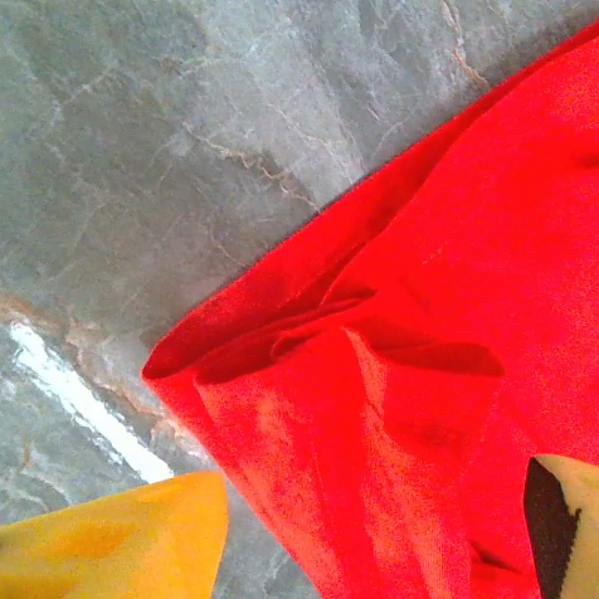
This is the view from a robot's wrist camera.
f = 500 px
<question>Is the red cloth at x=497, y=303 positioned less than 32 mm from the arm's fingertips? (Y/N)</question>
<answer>N.</answer>
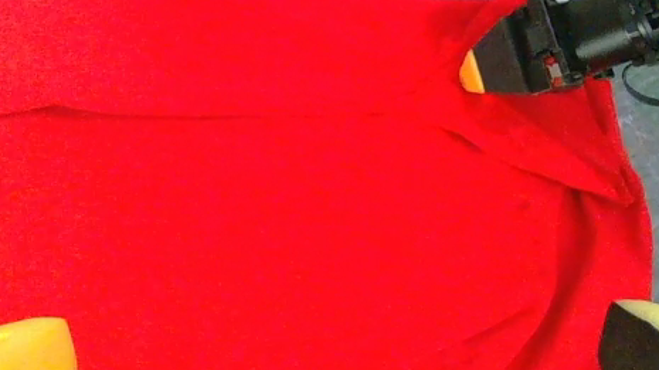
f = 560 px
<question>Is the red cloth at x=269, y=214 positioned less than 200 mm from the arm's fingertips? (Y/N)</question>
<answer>N.</answer>
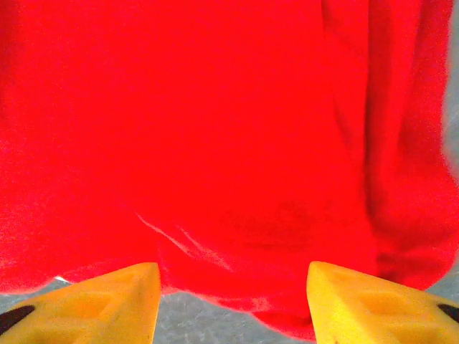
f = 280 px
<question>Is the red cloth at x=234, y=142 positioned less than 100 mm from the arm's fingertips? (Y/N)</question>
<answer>Y.</answer>
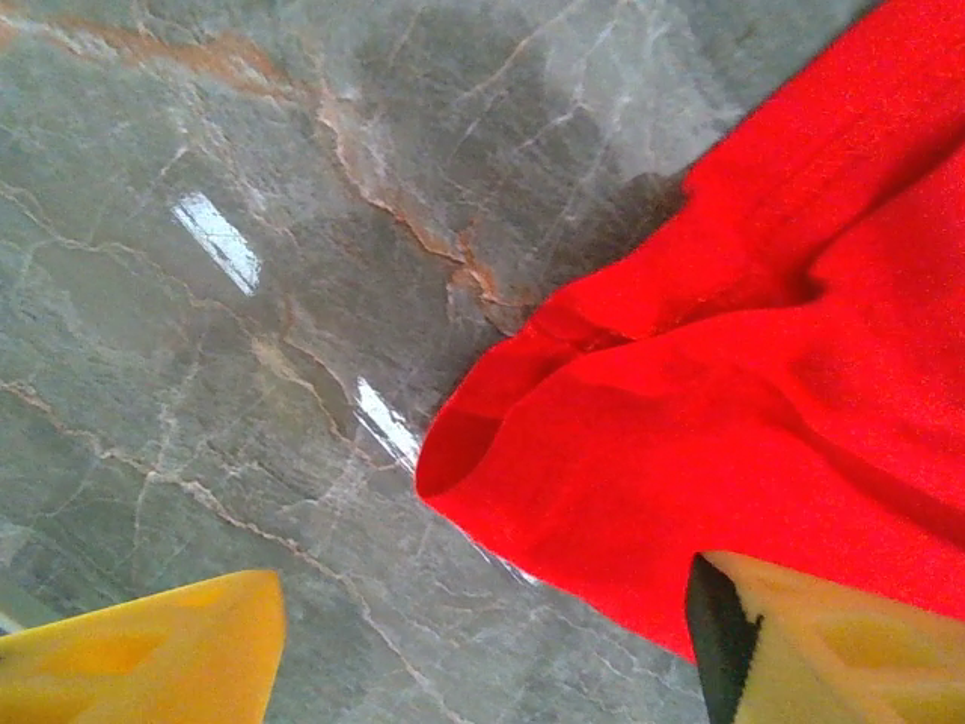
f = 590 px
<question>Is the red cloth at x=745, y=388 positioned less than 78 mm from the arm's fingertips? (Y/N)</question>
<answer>Y.</answer>
